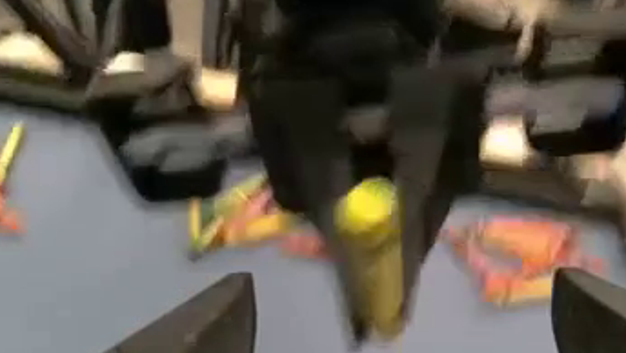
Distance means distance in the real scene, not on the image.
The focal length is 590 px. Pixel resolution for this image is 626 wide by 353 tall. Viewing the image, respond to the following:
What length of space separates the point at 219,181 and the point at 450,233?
1.016ft

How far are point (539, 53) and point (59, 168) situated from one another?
0.426 meters

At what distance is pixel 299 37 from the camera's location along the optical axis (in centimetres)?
20.2

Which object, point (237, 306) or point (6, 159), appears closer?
point (237, 306)

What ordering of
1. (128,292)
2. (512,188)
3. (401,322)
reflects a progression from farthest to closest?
(512,188) > (128,292) > (401,322)

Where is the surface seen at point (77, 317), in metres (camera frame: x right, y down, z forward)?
(-0.143, 0.086, 0.366)

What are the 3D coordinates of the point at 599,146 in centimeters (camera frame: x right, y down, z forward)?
(10.8, -1.1, 21.8)

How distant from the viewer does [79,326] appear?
1.176 feet

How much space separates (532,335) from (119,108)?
0.324m

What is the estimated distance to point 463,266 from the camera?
0.467 meters

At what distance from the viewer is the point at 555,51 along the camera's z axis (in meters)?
0.199

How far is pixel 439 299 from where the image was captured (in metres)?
0.428

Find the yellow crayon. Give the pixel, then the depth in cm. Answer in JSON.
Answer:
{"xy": [370, 252], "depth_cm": 14.4}

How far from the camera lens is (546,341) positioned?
40.3 cm

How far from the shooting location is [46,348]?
34.1 centimetres

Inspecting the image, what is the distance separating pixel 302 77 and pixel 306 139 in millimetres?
20

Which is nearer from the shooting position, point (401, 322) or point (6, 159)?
point (401, 322)

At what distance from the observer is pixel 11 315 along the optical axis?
0.359m
